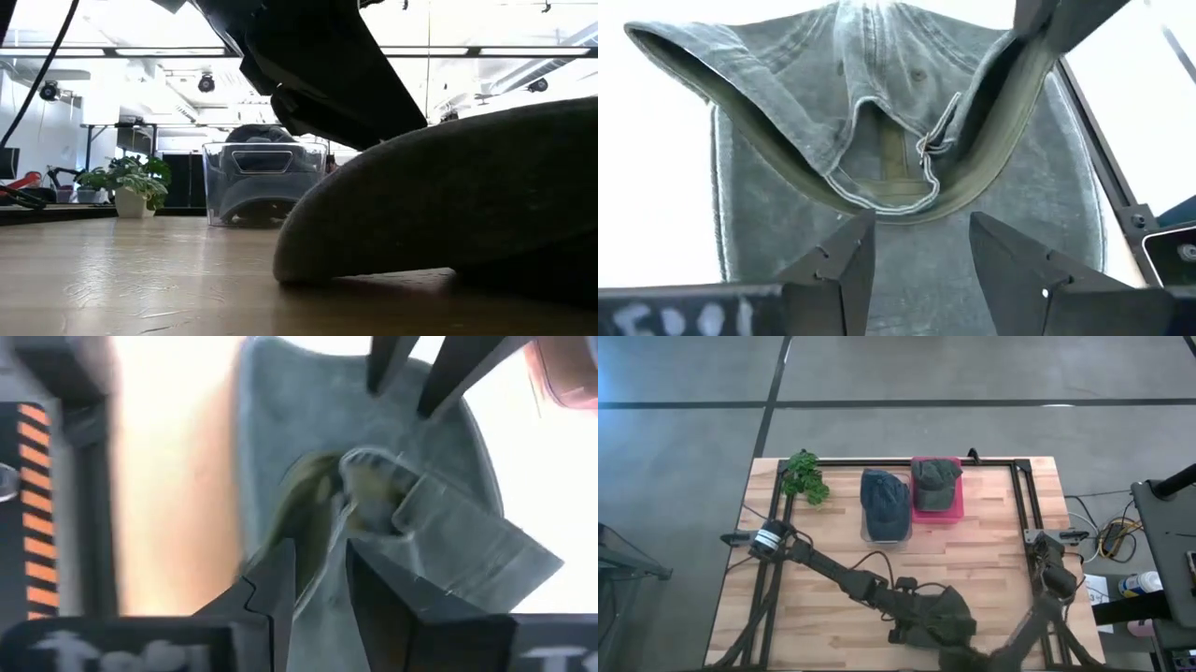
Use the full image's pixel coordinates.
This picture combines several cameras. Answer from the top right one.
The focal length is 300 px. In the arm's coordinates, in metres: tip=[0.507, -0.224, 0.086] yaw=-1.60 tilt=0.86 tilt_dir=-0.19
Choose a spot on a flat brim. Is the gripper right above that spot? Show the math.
Flat brim: pixel (916, 271)
Where the gripper would land: (909, 246)
Gap right in the picture ≈ 0.003 m
Gap up in the picture ≈ -0.011 m
Picture right, in the arm's axes = (cos(yaw), sin(yaw)) = (cos(-1.60), sin(-1.60)) = (-0.029, -1.000)
Picture up, in the arm's axes = (-sin(yaw), cos(yaw)) = (1.000, -0.029)
Move = gap right * picture right + gap up * picture up = 0.003 * (-0.029, -1.000) + (-0.011) * (1.000, -0.029) = (-0.011, -0.003) m
Goal = tip + move = (0.507, -0.224) + (-0.011, -0.003) = (0.496, -0.227) m
Distance to move = sqrt((-0.011)^2 + (-0.003)^2) = 0.011 m
Lined up (within 0.02 m)? 0.011 < 0.02, so yes
